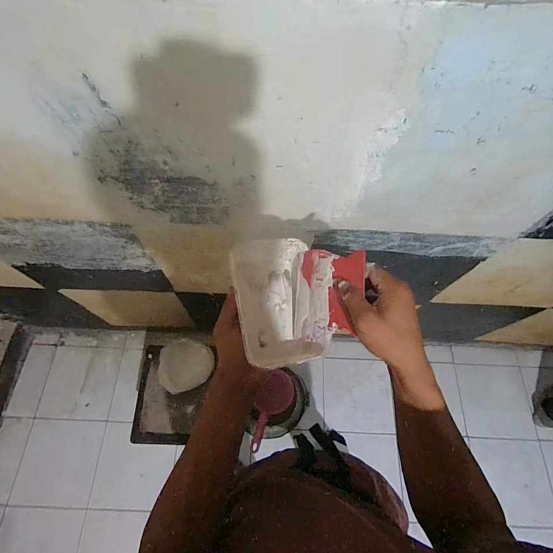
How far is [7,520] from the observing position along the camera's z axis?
1082 millimetres

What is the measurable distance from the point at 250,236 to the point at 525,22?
0.482 m

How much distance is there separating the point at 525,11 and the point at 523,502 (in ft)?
5.513

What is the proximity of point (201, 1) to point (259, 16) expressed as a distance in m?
0.056

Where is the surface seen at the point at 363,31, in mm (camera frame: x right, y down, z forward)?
(87, -246, 321)

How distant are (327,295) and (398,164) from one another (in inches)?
9.15

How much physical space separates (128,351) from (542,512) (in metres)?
1.780

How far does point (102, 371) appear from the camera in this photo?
1324mm

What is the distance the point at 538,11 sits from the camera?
30.1 centimetres

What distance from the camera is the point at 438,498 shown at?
36.4cm

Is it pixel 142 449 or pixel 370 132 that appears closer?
pixel 370 132

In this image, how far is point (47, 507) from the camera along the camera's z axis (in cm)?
113.1

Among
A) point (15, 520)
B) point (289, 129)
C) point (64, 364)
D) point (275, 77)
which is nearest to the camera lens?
point (275, 77)

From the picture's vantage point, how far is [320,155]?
1.544 ft

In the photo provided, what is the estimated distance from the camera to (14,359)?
126.7cm

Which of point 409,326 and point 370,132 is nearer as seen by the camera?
point 409,326

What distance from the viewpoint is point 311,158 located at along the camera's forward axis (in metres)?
0.475

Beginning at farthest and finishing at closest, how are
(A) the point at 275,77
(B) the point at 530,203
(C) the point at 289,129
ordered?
1. (B) the point at 530,203
2. (C) the point at 289,129
3. (A) the point at 275,77

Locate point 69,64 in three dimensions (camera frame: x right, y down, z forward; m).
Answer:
(-0.229, -0.235, 0.356)

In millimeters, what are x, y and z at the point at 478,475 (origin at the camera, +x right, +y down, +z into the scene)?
(224, 221, 357)

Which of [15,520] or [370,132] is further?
[15,520]

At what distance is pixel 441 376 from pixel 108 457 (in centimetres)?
143.9

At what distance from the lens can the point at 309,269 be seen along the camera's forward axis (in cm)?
44.9
